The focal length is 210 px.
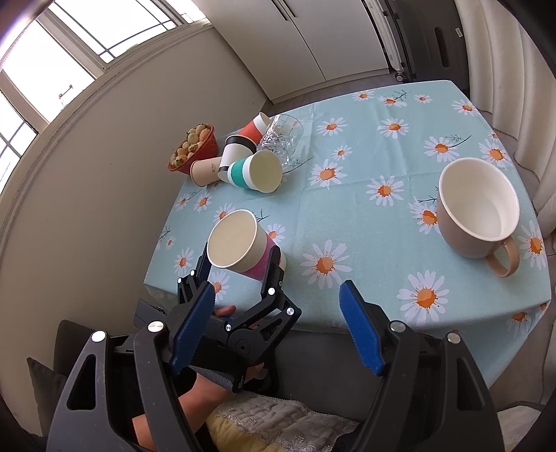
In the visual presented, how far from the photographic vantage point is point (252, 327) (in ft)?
0.690

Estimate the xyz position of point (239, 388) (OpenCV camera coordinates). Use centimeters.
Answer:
(-3.7, 16.0, 17.2)

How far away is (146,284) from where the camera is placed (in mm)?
479

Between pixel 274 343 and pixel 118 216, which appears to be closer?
pixel 274 343

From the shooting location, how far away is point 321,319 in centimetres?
23.6

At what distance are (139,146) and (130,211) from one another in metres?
0.282

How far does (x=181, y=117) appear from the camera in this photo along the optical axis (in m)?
0.905

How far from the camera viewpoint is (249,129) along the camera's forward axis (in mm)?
441

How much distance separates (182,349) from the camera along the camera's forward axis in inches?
2.75

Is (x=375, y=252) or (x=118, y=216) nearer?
(x=375, y=252)

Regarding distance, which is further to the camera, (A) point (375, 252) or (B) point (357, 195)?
(B) point (357, 195)

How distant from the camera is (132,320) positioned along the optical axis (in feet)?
2.153

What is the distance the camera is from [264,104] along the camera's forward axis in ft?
5.046

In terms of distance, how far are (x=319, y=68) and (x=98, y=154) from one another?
1.505 m

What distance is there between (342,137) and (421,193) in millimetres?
195

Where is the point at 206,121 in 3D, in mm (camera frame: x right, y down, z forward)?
(-390, -622, 1047)

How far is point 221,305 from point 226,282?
0.040m
